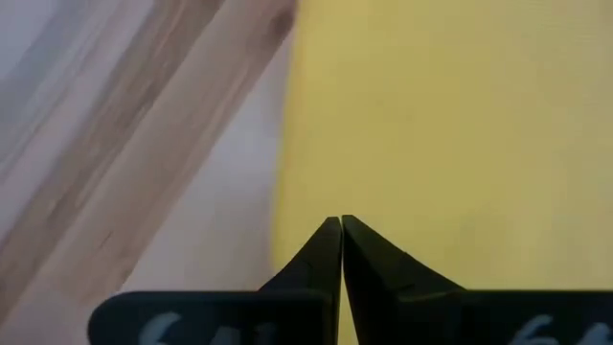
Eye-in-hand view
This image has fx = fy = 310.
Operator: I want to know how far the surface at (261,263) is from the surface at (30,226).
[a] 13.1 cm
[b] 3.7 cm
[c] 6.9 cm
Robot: a
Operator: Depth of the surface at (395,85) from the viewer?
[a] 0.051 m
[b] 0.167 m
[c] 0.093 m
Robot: b
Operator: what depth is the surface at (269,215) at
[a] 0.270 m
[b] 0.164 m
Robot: b
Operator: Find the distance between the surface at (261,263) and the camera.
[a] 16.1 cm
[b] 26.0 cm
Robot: a
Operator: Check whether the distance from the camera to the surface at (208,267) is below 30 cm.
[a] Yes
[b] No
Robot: a
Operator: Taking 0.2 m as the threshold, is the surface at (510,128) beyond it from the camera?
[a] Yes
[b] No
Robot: b
